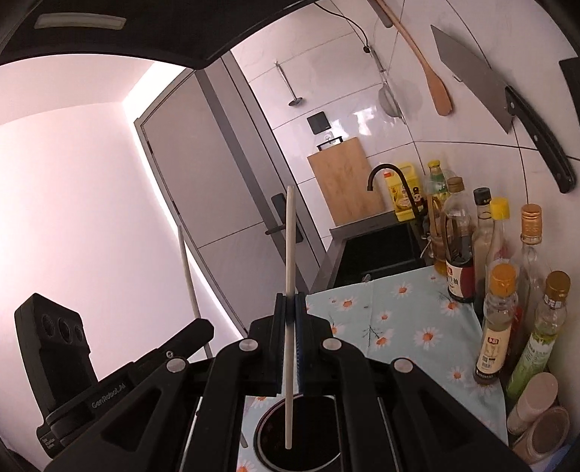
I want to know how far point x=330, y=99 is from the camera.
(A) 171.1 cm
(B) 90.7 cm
B
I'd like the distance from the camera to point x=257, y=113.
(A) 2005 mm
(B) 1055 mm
B
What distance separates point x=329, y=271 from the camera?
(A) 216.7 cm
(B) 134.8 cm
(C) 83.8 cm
C
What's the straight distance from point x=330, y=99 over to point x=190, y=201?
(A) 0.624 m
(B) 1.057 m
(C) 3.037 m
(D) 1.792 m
B
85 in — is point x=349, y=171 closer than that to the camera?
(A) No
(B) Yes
B
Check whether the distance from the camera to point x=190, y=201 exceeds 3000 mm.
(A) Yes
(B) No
B
